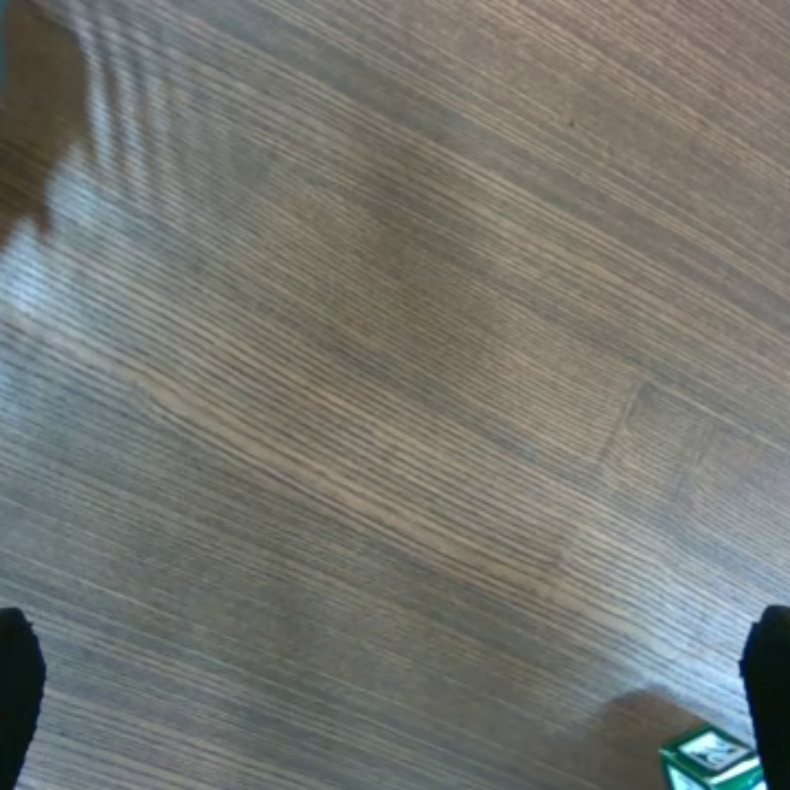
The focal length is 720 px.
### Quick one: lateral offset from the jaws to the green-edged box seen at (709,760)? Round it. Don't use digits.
Right: twelve centimetres.

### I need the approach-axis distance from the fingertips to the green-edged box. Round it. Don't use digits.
Eleven centimetres.

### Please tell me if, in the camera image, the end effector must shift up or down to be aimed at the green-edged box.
Down.

